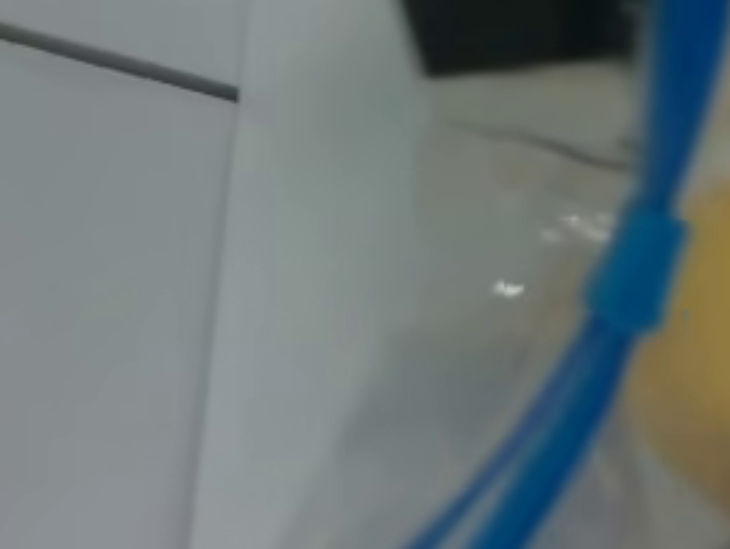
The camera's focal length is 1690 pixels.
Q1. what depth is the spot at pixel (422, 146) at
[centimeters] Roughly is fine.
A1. 52 cm

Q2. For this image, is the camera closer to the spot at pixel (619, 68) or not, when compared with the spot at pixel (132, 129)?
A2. yep

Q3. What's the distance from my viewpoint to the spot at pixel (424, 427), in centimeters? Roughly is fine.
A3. 49 cm

